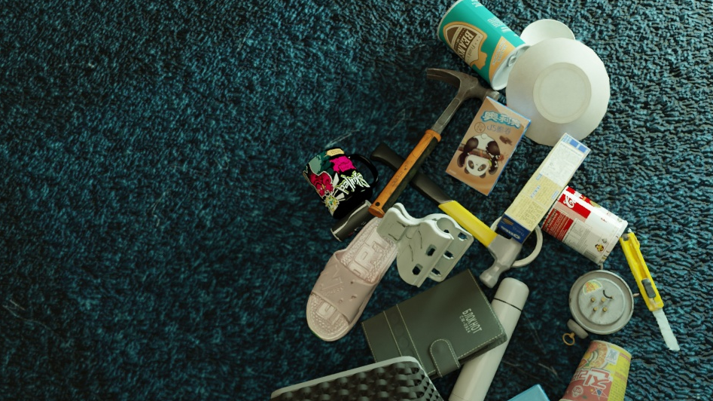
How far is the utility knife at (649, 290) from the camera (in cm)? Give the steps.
Edge pixels: (625, 232), (672, 351)
Actual size parallel to the image plane ≈ 21.4 cm
Size in the image = √((672 - 625)² + (351 - 232)²) = 128 px
Focal length ≈ 690 px
Distance from the camera = focal length · actual size / size in the image = 690 · 21.4 / 128 = 115.4 cm
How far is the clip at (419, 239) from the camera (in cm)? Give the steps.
Edge pixels: (384, 214), (454, 267)
Actual size parallel to the image plane ≈ 14.3 cm
Size in the image = √((454 - 384)² + (267 - 214)²) = 88 px
Distance from the camera = focal length · actual size / size in the image = 690 · 14.3 / 88 = 112.1 cm
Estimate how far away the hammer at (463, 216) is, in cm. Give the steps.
Edge pixels: (381, 143), (499, 277)
Actual size parallel to the image plane ≈ 31.0 cm
Size in the image = √((499 - 381)² + (277 - 143)²) = 179 px
Distance from the camera = focal length · actual size / size in the image = 690 · 31.0 / 179 = 119.5 cm
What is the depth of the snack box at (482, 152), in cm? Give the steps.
Edge pixels: (508, 108), (466, 184)
Actual size parallel to the image plane ≈ 15.1 cm
Size in the image = √((508 - 466)² + (184 - 108)²) = 87 px
Distance from the camera = focal length · actual size / size in the image = 690 · 15.1 / 87 = 119.8 cm
